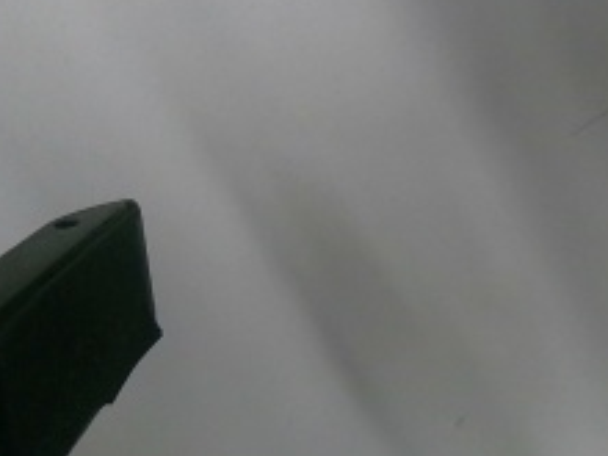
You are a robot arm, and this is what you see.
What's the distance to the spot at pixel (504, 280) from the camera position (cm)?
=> Approximately 14.9 centimetres
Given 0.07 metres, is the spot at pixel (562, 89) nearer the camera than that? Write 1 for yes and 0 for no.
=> 0
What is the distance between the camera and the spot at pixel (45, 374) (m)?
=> Approximately 0.071 metres
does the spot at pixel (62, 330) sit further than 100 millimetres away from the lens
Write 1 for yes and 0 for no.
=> 0
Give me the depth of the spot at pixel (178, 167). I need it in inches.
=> Approximately 5.7 inches
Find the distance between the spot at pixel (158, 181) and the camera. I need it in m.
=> Approximately 0.147 metres
